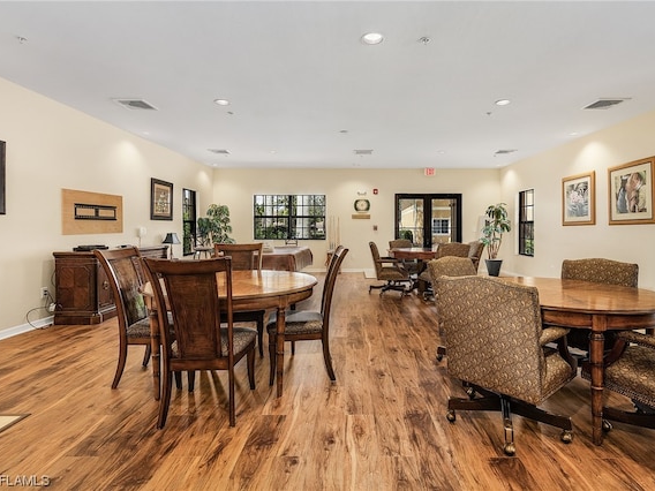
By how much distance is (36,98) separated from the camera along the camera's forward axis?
172 inches

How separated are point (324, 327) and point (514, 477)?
4.84 ft

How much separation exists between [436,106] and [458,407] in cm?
374

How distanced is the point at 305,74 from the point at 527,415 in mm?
3422

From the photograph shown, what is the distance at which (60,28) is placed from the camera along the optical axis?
9.57 ft

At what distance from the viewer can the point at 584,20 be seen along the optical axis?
8.60 ft

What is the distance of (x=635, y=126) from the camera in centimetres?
495

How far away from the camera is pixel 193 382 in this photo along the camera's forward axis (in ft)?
8.85

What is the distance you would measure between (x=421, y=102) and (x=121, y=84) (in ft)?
11.1

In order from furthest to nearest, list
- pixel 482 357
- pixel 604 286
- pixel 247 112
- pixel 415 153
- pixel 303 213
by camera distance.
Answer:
pixel 303 213 → pixel 415 153 → pixel 247 112 → pixel 604 286 → pixel 482 357

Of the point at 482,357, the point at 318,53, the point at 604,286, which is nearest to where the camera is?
the point at 482,357

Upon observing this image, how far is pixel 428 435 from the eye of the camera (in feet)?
6.73

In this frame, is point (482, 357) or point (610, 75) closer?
point (482, 357)

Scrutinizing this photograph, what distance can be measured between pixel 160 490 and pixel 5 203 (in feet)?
12.7

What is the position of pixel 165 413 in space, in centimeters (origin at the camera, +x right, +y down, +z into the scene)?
(-93, 97, 217)

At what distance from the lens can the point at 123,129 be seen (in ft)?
19.5

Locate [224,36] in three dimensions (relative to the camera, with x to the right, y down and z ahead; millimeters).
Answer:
(-822, -1675, 2979)

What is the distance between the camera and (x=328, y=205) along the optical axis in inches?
387

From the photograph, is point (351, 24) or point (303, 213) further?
point (303, 213)

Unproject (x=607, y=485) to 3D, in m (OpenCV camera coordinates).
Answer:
(1.26, 1.08, 1.60)

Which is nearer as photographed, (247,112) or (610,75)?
(610,75)

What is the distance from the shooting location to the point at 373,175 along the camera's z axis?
976cm

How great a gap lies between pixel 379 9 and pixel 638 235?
191 inches
